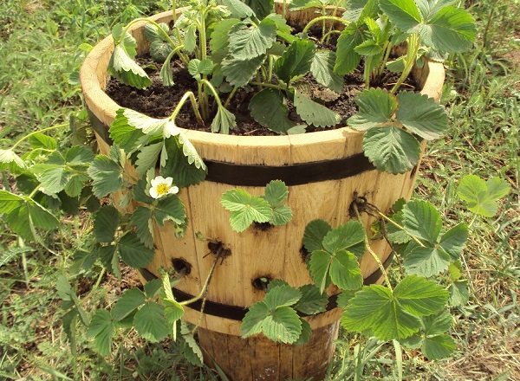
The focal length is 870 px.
Prompt: In terms of distance to the camera, which is greater: the trifoliate leaf at pixel (x=393, y=308) or pixel (x=194, y=113)?
Response: pixel (x=194, y=113)

Prompt: How far back from the lens is the serrated green leaf at pixel (x=391, y=149) in cm?
Response: 91.2

Prompt: How far away does the plant stem at pixel (x=372, y=251) sit from the point where this was shot in cm?
Response: 98.5

Prompt: please estimate depth for the barrel hoop at pixel (x=269, y=172)
[cm]
Response: 90.9

Prompt: Find out if pixel (x=368, y=326) is farther than 200 cm from the camera
Response: no

Prompt: Find the distance between pixel (x=322, y=143) and the camera. [cm]
Response: 89.8

